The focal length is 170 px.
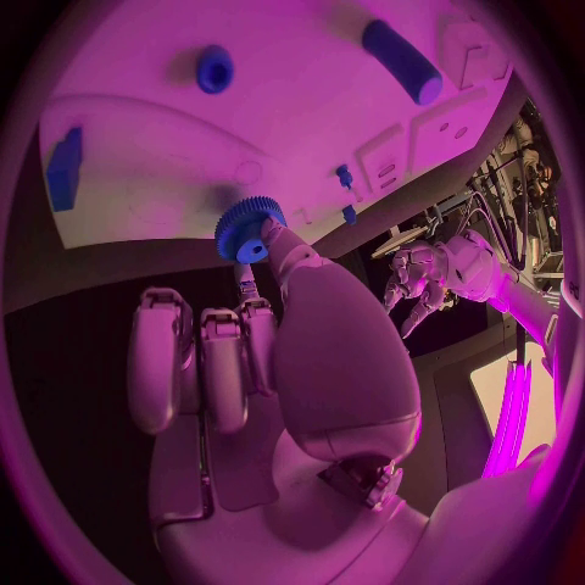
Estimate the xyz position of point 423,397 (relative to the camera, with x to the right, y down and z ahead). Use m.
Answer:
(1.791, 1.127, 1.568)

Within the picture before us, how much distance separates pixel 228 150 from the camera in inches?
3.51

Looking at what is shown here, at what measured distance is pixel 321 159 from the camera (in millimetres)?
131

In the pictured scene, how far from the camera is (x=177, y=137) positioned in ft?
0.20

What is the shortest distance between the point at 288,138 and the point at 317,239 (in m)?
0.27

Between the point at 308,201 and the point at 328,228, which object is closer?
the point at 308,201

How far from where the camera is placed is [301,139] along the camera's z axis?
100mm

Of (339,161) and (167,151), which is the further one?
(339,161)

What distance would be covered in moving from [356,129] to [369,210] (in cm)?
22.7

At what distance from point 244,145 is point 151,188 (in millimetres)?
67

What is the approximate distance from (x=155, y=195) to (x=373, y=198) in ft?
1.01

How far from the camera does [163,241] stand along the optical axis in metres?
0.14

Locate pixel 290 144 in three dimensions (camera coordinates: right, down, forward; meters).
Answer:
(0.002, -0.085, 0.101)

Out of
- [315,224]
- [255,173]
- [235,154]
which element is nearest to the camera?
[235,154]

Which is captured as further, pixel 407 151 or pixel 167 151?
pixel 407 151

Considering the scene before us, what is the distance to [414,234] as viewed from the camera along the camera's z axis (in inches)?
48.85

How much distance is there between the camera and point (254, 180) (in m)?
0.13

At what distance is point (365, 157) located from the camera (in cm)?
13.5

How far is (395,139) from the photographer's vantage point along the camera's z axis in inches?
4.52

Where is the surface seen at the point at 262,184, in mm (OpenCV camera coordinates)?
(-23, -77, 135)

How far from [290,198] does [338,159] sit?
2.42 inches

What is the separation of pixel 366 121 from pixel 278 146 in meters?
0.08

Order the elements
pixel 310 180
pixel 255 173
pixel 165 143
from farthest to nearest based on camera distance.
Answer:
pixel 310 180
pixel 255 173
pixel 165 143
